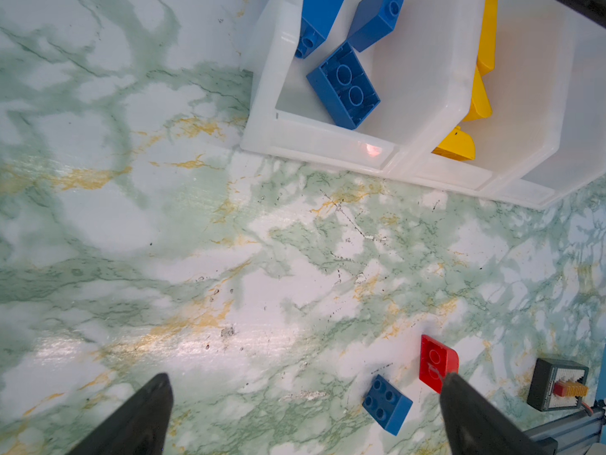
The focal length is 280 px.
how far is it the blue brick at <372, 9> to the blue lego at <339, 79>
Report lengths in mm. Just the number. 51
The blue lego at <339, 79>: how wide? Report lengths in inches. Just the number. 1.5
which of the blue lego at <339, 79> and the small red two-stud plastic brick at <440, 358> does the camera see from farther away small red two-stud plastic brick
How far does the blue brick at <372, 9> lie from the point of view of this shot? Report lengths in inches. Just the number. 7.8
